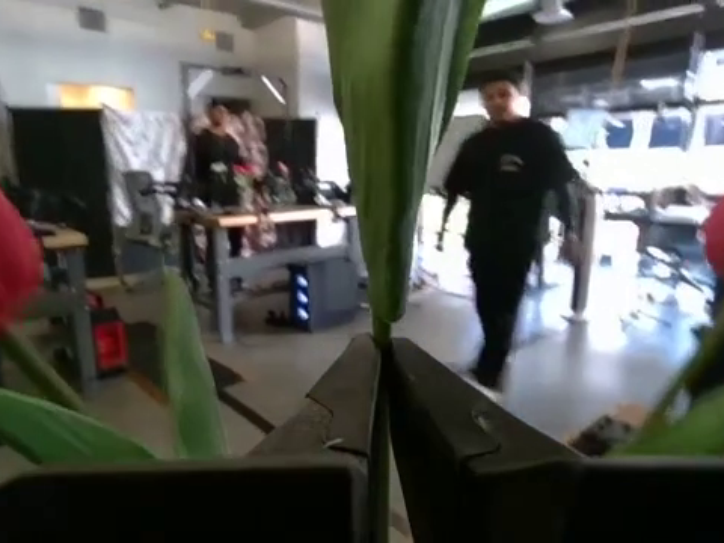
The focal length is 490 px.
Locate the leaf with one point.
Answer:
(395, 122)

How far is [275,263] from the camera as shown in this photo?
3.42 metres

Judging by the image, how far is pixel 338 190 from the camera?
406.5 centimetres

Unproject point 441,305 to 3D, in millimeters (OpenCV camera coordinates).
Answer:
(661, 288, 4159)

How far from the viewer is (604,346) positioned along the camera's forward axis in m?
3.24

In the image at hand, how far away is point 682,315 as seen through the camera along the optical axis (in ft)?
12.12

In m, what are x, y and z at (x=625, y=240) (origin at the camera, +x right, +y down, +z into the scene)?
(2.082, -0.244, 3.960)

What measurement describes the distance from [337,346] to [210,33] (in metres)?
3.13

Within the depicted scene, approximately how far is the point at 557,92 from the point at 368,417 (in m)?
5.01

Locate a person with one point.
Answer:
(506, 196)

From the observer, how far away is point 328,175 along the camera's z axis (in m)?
4.26

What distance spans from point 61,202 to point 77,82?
6.266 feet

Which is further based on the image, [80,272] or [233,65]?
[233,65]

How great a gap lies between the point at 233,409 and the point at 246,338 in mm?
1022

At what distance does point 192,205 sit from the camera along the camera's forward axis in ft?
11.50

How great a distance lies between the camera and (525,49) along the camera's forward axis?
4.71 m

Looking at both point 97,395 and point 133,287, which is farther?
point 133,287

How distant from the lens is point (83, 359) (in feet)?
8.14

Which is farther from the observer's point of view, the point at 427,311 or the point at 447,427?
the point at 427,311
